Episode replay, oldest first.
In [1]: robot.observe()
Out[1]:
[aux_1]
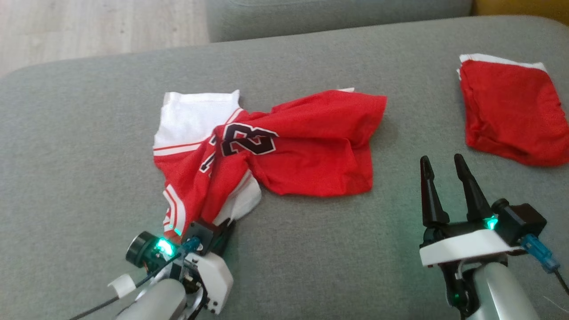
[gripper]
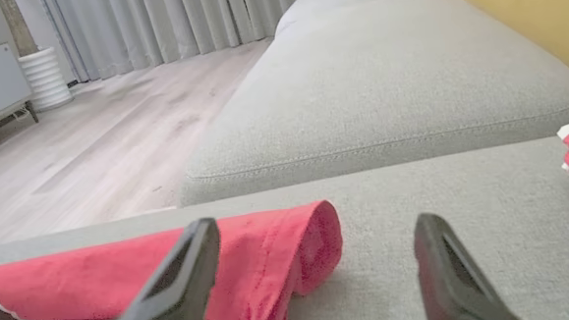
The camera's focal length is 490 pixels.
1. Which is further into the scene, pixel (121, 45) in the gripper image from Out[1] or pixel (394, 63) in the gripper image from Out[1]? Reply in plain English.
Between pixel (121, 45) in the gripper image from Out[1] and pixel (394, 63) in the gripper image from Out[1], the more distant from the lens is pixel (121, 45) in the gripper image from Out[1].
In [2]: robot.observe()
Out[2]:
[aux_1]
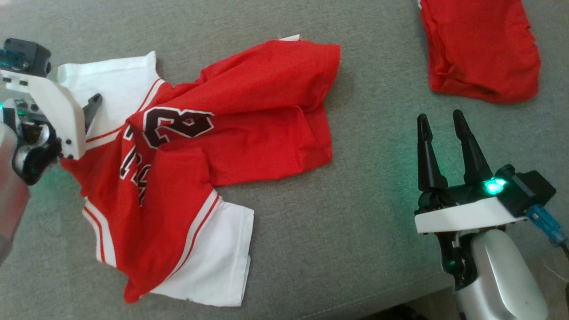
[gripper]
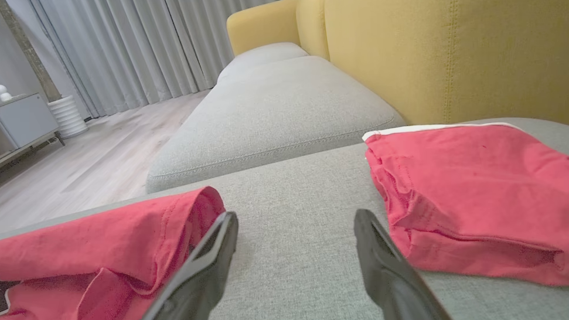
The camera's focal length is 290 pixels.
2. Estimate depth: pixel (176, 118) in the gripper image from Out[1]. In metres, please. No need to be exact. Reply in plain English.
The camera is separated from pixel (176, 118) in the gripper image from Out[1] by 2.23 m.
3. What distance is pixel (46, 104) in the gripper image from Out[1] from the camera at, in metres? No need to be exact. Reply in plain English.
From the lens, pixel (46, 104) in the gripper image from Out[1] is about 3.19 m away.
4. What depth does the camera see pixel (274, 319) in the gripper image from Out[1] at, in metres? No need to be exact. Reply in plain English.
From the lens, pixel (274, 319) in the gripper image from Out[1] is about 0.23 m away.
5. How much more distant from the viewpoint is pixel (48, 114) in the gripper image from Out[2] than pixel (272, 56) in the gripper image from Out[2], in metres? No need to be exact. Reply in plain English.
With pixel (272, 56) in the gripper image from Out[2] set to zero depth, pixel (48, 114) in the gripper image from Out[2] sits at 0.74 m.
